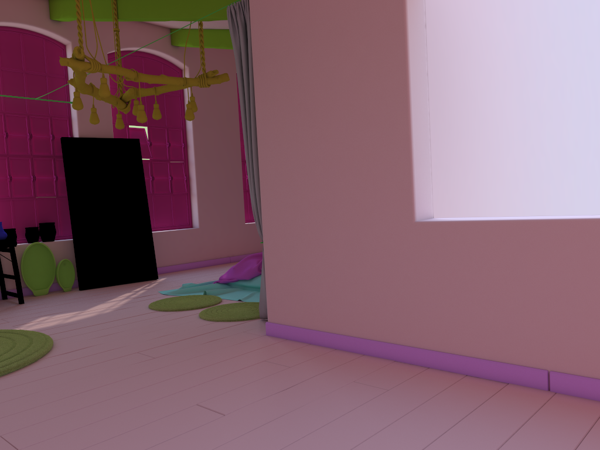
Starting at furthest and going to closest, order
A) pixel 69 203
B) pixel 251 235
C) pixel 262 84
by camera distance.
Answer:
pixel 251 235 > pixel 69 203 > pixel 262 84

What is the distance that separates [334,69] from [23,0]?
570 centimetres

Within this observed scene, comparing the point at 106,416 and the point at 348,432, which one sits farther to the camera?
the point at 106,416

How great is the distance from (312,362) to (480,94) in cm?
250

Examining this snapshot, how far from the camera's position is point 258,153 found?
4.21 m

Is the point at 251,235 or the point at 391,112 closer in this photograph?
the point at 391,112

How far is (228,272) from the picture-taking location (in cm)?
689

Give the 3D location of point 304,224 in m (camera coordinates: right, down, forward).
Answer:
(0.04, -0.05, 3.93)

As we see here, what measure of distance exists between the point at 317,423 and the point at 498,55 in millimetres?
3501

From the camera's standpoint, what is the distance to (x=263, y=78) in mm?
4094

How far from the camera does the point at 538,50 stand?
5171 millimetres

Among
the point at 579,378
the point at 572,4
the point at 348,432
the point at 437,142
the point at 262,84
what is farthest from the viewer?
the point at 572,4

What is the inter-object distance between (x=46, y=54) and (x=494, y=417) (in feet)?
25.1

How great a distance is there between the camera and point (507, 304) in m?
2.93

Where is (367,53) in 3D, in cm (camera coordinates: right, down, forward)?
(45, -117, 342)

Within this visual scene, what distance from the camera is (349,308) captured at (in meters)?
3.70

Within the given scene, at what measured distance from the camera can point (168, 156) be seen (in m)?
9.03

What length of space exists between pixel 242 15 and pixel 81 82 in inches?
74.5

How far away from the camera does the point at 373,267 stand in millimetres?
3528

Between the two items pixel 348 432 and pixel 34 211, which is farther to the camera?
pixel 34 211

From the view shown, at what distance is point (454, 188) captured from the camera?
12.6 feet

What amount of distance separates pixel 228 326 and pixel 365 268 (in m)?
1.68

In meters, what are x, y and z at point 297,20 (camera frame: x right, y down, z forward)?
(-0.02, -1.54, 3.81)
